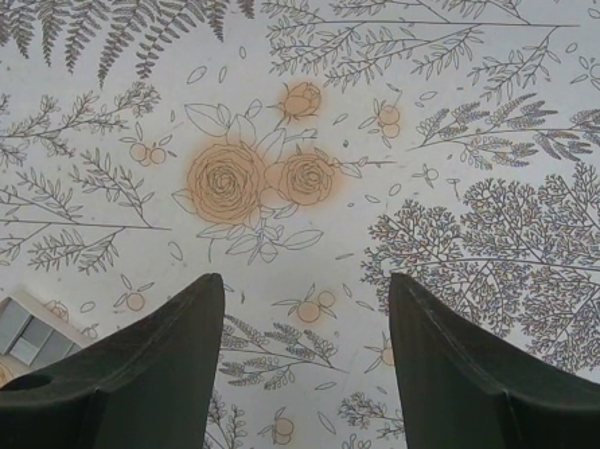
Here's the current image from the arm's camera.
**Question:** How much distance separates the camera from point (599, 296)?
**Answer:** 257 millimetres or so.

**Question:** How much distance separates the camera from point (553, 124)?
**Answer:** 259 millimetres or so.

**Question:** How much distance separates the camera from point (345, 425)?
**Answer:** 266 millimetres or so.

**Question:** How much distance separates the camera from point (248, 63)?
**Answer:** 269 millimetres or so.

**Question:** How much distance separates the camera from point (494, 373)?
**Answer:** 79 millimetres or so.

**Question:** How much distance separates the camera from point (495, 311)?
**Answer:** 261 millimetres or so.

